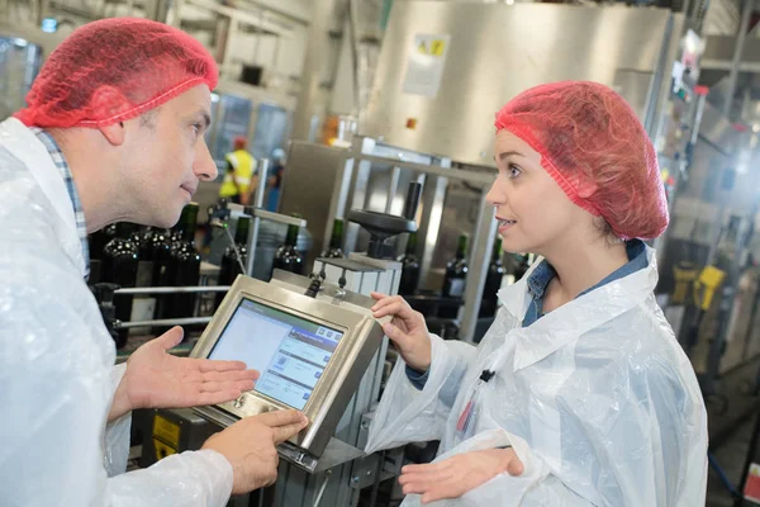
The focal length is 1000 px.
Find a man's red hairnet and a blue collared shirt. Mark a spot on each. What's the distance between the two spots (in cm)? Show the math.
Man's red hairnet: pixel (115, 74), depth ~ 123.3 cm
Blue collared shirt: pixel (544, 283), depth ~ 149.6 cm
Difference in the image plane ~ 62.7 cm
Depth difference = 149.6 - 123.3 = 26.3 cm
Straight-line distance = sqrt(difference in the image plane**2 + depth difference**2) = sqrt(62.7**2 + 26.3**2) = 68.0 cm
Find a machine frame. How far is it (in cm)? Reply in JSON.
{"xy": [332, 375], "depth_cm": 136.2}
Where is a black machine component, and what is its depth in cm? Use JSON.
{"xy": [388, 221], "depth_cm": 166.3}
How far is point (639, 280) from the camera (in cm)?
134.5
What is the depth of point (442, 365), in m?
1.528
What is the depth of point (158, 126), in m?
1.257
